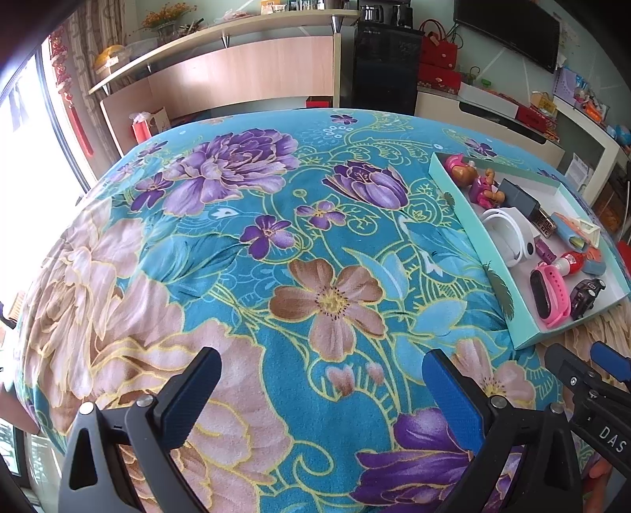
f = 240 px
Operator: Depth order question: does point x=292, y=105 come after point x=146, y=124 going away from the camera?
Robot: yep
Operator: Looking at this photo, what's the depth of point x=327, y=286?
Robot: The depth is 0.167 m.
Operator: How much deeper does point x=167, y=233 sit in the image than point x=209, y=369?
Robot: 0.108 m, approximately.
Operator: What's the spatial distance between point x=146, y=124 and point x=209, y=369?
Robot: My estimate is 1.431 m.
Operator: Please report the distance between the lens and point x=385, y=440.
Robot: Maybe 0.108 m.
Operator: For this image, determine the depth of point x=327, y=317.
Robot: It's roughly 0.154 m from the lens.
